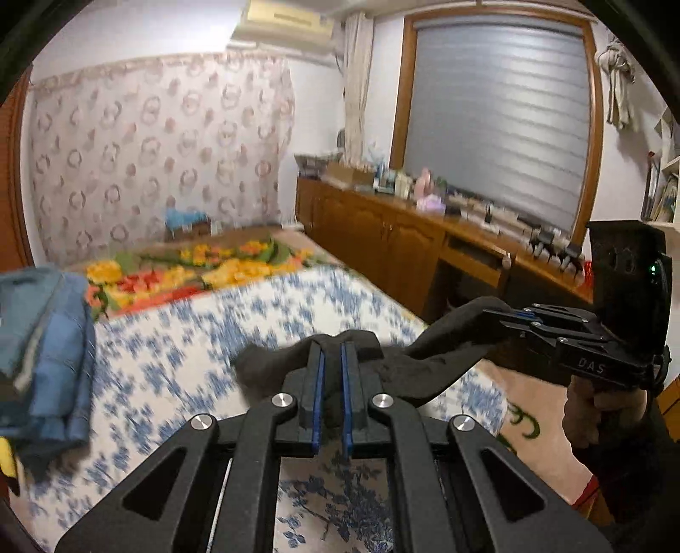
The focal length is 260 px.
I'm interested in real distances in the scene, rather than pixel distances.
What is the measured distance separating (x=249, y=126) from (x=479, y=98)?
1707 mm

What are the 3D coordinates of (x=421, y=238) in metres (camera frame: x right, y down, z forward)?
(0.486, -0.265, 1.391)

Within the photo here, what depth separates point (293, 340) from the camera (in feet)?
1.25

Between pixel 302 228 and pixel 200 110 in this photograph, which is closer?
pixel 200 110

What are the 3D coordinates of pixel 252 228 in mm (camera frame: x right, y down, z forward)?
(-513, -362, 1576)

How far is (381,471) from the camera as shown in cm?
21.9

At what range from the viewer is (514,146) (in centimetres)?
114.6

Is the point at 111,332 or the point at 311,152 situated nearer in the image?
the point at 111,332

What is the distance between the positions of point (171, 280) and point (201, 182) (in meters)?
1.15

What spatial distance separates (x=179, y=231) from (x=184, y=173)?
18.29 inches

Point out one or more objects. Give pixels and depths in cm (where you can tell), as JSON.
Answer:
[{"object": "blue-and-white floral bed sheet", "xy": [213, 332], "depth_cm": 36.8}, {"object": "black pants", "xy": [425, 362]}, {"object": "bright flowered blanket", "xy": [191, 272], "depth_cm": 104.5}, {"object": "long wooden cabinet", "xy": [383, 238], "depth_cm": 162.4}]

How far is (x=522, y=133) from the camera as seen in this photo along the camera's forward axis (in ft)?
3.51

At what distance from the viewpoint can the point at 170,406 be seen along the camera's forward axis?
24.5cm

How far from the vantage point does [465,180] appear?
1508 mm

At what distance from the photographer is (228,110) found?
157.4 cm

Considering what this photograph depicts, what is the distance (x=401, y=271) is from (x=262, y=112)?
1645 millimetres

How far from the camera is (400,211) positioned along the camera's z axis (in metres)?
1.47
